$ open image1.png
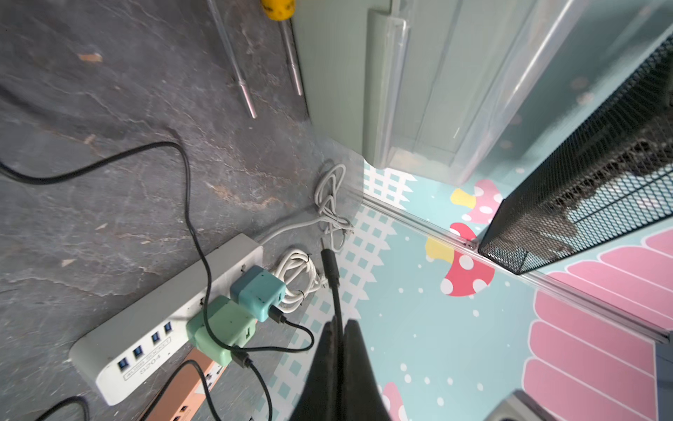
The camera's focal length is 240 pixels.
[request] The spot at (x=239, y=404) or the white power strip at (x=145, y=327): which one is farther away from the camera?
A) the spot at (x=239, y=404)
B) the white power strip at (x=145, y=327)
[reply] A
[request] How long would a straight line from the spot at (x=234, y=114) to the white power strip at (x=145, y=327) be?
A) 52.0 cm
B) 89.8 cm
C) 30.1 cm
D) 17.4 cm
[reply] D
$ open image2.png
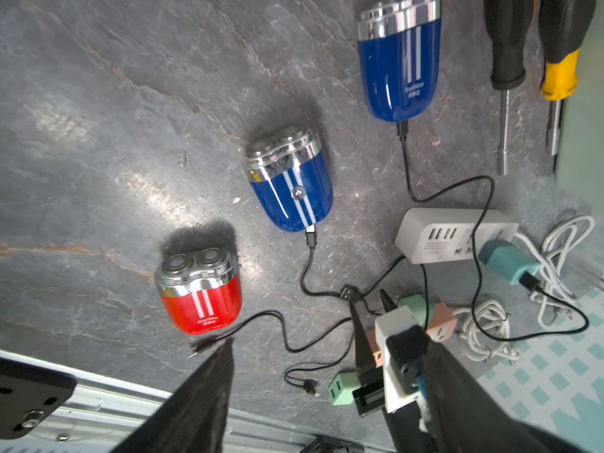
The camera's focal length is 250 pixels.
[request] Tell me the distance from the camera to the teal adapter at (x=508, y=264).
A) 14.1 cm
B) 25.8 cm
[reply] B
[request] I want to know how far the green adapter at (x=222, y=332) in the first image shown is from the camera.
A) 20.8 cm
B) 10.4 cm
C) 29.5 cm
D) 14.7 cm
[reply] A
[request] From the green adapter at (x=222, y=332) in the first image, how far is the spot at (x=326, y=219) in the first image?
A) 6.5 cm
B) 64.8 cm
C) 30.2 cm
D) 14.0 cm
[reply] C
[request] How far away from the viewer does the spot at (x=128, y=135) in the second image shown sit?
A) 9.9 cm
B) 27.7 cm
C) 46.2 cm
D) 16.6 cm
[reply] D
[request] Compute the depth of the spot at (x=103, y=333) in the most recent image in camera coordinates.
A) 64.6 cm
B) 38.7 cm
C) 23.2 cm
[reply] C
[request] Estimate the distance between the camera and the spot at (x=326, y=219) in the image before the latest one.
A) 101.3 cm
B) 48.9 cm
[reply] B
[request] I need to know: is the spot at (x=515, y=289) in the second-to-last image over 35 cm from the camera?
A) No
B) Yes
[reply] B
